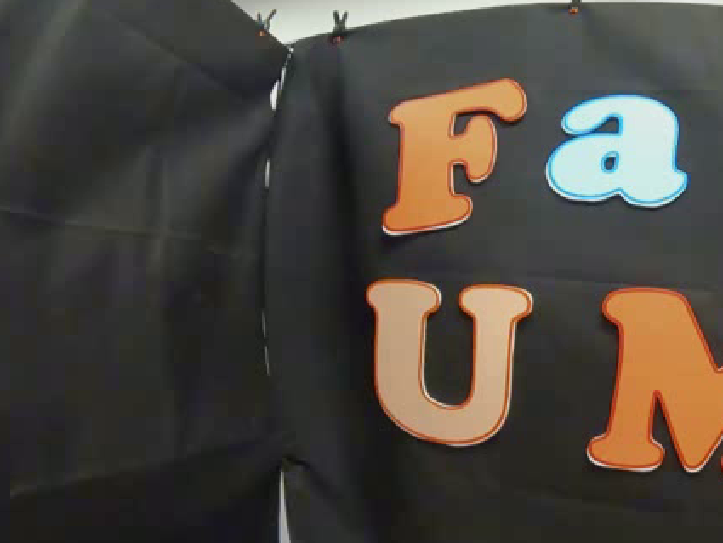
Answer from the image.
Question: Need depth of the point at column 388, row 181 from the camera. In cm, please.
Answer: 102 centimeters

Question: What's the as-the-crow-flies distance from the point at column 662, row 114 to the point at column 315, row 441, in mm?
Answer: 937 millimeters

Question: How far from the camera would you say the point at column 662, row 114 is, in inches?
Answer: 30 inches

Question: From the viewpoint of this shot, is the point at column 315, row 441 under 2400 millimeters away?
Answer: yes

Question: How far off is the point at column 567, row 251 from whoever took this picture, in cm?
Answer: 80 centimeters

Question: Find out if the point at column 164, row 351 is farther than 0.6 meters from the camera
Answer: yes

